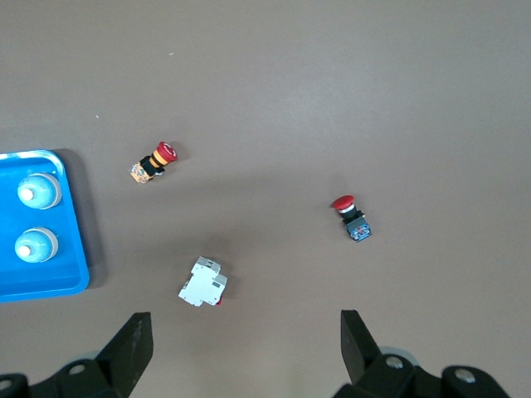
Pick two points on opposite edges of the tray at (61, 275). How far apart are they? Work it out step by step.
Physical size ≈ 26.4 cm
Opposite edges: (29, 151), (45, 297)
Size in the image = √((45 − 29)² + (297 − 151)²) = 147 px
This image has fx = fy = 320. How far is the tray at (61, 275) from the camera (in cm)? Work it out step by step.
Depth = focal length × physical size ÷ size in the image = 320 × 26.4 ÷ 147 = 57.5 cm
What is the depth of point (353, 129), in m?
0.549
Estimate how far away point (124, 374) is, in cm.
12.0
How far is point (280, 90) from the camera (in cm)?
53.9
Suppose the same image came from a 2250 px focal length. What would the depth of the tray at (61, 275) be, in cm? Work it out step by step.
Depth = focal length × physical size ÷ size in the image = 2250 × 26.4 ÷ 147 = 404.1 cm
